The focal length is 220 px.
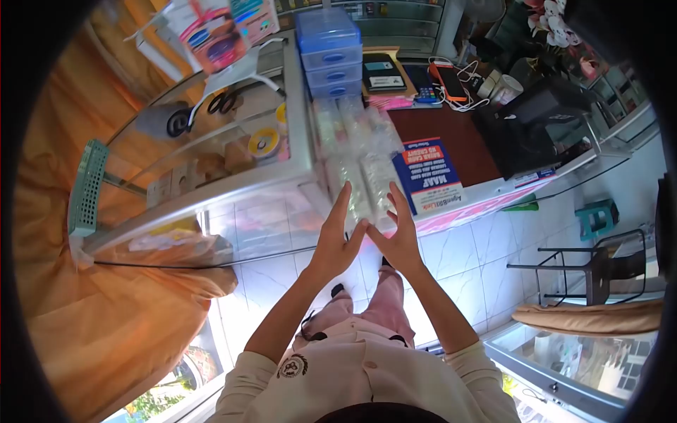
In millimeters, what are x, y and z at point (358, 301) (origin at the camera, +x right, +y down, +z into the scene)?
(89, 419, 1202)

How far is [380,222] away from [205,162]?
17.98 inches

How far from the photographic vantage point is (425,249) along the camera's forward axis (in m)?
1.253

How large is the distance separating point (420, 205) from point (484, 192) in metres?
0.198

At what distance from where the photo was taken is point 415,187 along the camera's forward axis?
0.506m

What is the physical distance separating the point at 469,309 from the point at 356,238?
125.2 cm

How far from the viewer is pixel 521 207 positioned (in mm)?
1156

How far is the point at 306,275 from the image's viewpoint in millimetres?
332

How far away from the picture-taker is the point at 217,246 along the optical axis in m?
1.195

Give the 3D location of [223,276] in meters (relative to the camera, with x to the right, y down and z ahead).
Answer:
(-0.786, 0.314, 1.241)

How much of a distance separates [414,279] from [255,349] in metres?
0.301

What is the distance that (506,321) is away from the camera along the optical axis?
1.047 meters

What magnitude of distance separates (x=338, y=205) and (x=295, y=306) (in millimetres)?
179

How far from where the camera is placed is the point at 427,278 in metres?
0.325

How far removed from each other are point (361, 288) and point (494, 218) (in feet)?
3.341

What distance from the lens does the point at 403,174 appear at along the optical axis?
0.513 m

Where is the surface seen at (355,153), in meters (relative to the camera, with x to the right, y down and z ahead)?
(0.030, -0.174, 0.479)

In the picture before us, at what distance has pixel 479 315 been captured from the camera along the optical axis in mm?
1131
